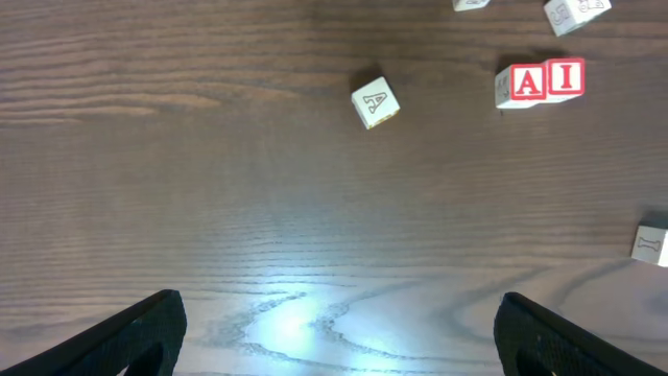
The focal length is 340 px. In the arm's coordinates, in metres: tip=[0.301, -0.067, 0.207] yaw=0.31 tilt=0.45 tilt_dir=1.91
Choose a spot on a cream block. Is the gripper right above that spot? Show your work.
Cream block: pixel (375, 102)
Spot straight below the gripper: (338, 224)
Offset right in the picture: about 0.030 m
Offset up in the picture: about 0.104 m
Picture right, in the arm's axes = (cos(yaw), sin(yaw)) = (cos(0.31), sin(0.31)) = (0.952, 0.305)
Picture up, in the arm's axes = (-sin(yaw), cos(yaw)) = (-0.305, 0.952)
Move = offset right * picture right + offset up * picture up = 0.030 * (0.952, 0.305) + 0.104 * (-0.305, 0.952) = (-0.003, 0.108) m
Goal = tip + move = (0.301, -0.067) + (-0.003, 0.108) = (0.298, 0.041) m
Length of the move = sqrt((-0.003)^2 + 0.108^2) = 0.108 m
Lined up (within 0.02 m)? 0.108 >= 0.02, so no
